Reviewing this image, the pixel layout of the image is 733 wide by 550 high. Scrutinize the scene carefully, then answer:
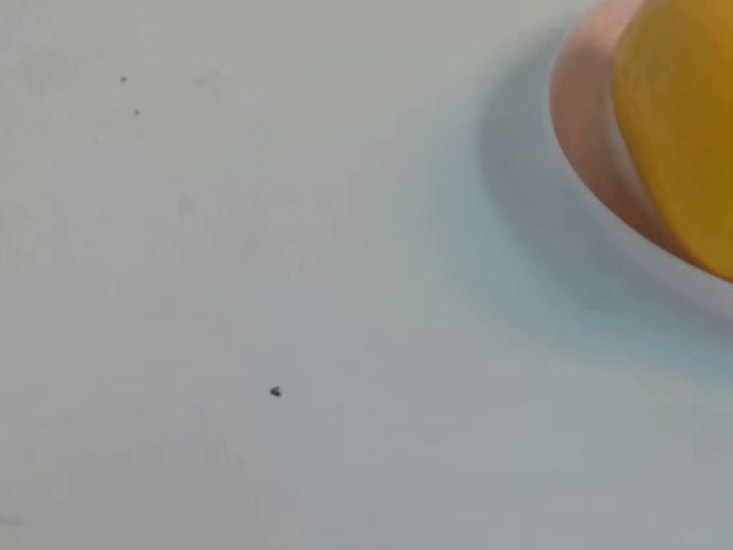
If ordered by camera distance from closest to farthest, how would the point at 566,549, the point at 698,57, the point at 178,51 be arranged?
1. the point at 566,549
2. the point at 698,57
3. the point at 178,51

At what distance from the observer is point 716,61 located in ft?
0.95

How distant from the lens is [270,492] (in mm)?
263

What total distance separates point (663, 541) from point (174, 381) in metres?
0.12

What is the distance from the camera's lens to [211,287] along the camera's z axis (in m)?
0.32

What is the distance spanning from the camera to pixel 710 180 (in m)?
0.28

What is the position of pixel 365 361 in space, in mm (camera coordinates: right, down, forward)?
(0, 21, 291)

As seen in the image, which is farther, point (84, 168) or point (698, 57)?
point (84, 168)

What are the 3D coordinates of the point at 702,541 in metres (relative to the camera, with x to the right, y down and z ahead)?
(0.070, 0.056, 0.246)

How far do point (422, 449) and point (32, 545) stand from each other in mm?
87

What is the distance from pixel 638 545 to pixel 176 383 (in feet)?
0.38

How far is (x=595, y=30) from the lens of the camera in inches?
14.65

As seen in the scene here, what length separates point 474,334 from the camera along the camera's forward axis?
29.5 centimetres

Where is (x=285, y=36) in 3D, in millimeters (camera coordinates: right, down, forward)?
(-28, -82, 407)

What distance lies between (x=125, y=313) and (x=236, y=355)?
0.04 metres

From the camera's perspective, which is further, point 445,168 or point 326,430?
point 445,168

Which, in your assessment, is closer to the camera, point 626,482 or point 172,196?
point 626,482

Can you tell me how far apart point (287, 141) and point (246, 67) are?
0.149 ft

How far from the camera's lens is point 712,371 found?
0.28m

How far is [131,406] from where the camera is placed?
0.937 ft

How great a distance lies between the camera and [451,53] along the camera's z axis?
1.289 ft

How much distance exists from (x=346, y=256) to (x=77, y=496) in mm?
96

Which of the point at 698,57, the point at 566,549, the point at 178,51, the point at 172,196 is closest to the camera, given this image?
the point at 566,549
